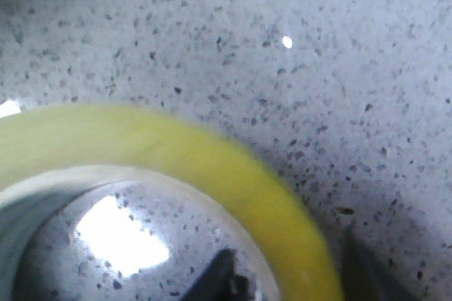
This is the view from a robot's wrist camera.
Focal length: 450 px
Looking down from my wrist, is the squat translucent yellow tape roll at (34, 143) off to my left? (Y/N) Y
